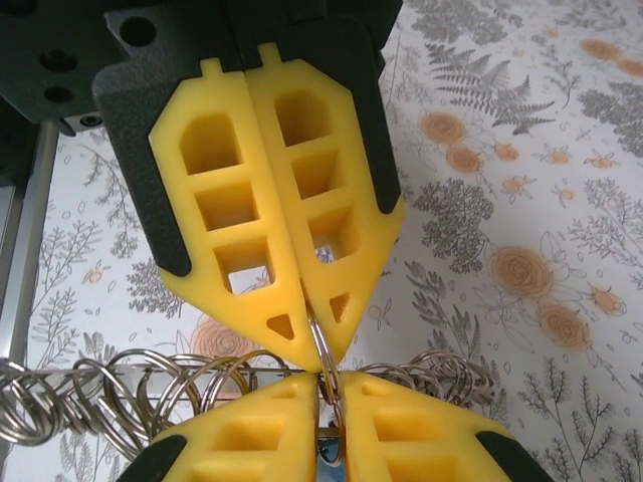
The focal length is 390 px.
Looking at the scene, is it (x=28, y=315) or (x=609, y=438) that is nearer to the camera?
(x=609, y=438)

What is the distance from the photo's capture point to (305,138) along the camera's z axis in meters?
0.090

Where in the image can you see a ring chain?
[121, 387]

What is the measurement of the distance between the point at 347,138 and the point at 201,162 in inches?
1.23

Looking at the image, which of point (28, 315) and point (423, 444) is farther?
point (28, 315)

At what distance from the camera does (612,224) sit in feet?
0.940

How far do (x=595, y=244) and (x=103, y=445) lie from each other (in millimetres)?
330

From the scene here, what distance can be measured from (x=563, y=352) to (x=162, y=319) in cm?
24.1

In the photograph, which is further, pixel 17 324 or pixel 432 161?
pixel 432 161

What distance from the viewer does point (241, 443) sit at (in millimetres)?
72

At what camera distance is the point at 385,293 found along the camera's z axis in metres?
0.250

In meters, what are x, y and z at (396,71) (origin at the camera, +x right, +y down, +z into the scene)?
(0.072, -0.169, 0.390)

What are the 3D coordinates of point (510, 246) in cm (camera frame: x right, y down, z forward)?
(13.0, 0.4, 27.3)

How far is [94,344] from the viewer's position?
0.745 ft

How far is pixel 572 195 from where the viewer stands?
0.302 meters

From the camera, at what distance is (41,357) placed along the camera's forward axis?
0.222 metres

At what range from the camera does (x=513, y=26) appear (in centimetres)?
44.8

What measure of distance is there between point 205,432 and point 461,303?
0.212 metres
